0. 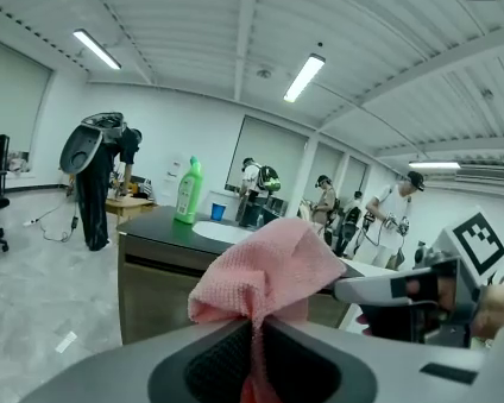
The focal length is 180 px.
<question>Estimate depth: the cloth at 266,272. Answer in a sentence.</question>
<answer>The cloth at 266,272 lies at roughly 0.11 metres from the camera.</answer>
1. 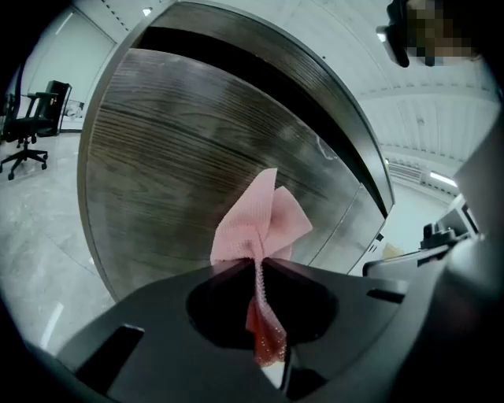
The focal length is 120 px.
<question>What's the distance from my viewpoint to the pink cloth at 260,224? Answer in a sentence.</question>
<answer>The camera is separated from the pink cloth at 260,224 by 0.11 metres.</answer>
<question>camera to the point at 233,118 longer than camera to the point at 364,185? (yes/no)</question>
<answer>no</answer>
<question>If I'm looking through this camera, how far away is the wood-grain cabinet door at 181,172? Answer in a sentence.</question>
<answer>The estimated depth of the wood-grain cabinet door at 181,172 from the camera is 0.09 metres.</answer>
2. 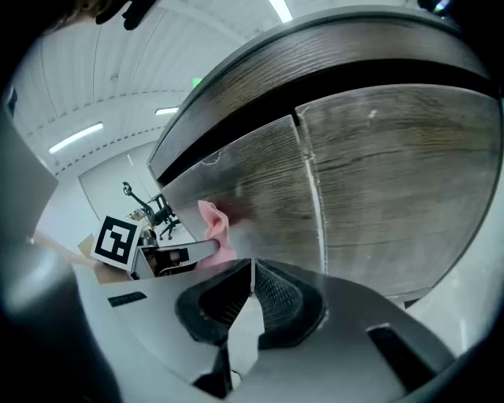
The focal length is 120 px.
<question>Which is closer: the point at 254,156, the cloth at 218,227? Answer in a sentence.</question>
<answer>Of the point at 254,156 and the cloth at 218,227, the lower depth value goes to the point at 254,156.</answer>
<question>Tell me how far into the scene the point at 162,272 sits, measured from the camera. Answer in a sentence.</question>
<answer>Measured from the camera, the point at 162,272 is 0.13 metres away.</answer>
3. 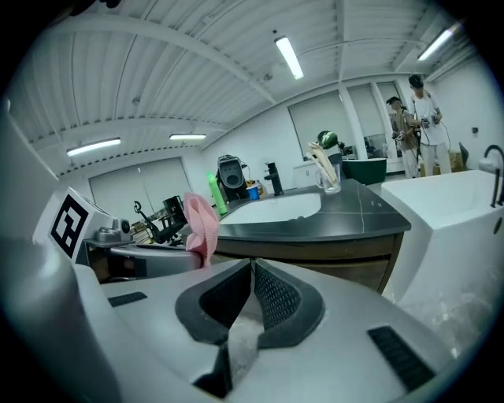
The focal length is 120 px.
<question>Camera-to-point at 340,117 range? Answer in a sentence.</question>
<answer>The z-distance from the camera to the point at 340,117 is 2.47 metres.</answer>
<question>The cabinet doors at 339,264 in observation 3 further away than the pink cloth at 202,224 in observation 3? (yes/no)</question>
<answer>yes</answer>
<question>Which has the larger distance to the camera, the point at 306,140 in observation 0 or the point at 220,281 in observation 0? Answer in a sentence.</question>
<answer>From the camera's viewpoint, the farther of the point at 306,140 in observation 0 and the point at 220,281 in observation 0 is the point at 306,140 in observation 0.</answer>
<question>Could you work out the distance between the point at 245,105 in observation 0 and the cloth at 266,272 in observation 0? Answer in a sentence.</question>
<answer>A straight line from the point at 245,105 in observation 0 to the cloth at 266,272 in observation 0 would be 4.44 metres long.</answer>
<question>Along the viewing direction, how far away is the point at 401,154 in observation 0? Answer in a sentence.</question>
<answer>Relative to the camera, the point at 401,154 in observation 0 sits at a depth of 3.35 metres.</answer>
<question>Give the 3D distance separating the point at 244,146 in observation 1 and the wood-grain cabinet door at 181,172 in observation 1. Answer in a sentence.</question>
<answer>The point at 244,146 in observation 1 and the wood-grain cabinet door at 181,172 in observation 1 sit about 0.06 metres from each other.</answer>
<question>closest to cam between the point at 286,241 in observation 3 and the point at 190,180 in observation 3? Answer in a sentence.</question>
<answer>Checking the point at 286,241 in observation 3 against the point at 190,180 in observation 3, the one with less depth is the point at 286,241 in observation 3.</answer>
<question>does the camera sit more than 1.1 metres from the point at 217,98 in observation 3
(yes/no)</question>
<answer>yes</answer>
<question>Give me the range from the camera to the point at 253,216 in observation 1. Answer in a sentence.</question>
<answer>The z-distance from the camera to the point at 253,216 in observation 1 is 0.11 metres.</answer>
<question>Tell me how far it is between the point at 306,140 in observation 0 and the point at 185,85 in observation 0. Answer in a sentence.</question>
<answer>Going straight from the point at 306,140 in observation 0 to the point at 185,85 in observation 0 covers 3.01 metres.</answer>
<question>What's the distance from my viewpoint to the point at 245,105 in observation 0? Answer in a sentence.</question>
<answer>The distance between the lens and the point at 245,105 in observation 0 is 3.94 metres.</answer>
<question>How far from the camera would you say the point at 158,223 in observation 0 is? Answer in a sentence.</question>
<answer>The camera sees the point at 158,223 in observation 0 at a depth of 0.53 metres.</answer>
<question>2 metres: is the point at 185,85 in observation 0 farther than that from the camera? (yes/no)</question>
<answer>yes</answer>
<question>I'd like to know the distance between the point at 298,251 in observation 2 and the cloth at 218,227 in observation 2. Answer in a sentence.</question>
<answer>A straight line from the point at 298,251 in observation 2 to the cloth at 218,227 in observation 2 would be 0.15 metres long.</answer>
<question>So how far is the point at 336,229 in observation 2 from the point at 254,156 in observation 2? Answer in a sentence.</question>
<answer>Going straight from the point at 336,229 in observation 2 to the point at 254,156 in observation 2 covers 0.15 metres.</answer>
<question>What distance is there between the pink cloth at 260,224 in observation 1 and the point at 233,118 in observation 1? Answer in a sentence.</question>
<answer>The direct distance between the pink cloth at 260,224 in observation 1 and the point at 233,118 in observation 1 works out to 0.10 metres.</answer>
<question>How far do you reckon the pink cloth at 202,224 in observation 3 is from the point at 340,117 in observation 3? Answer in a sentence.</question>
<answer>The point at 340,117 in observation 3 lies at a distance from the pink cloth at 202,224 in observation 3 of about 4.15 metres.</answer>
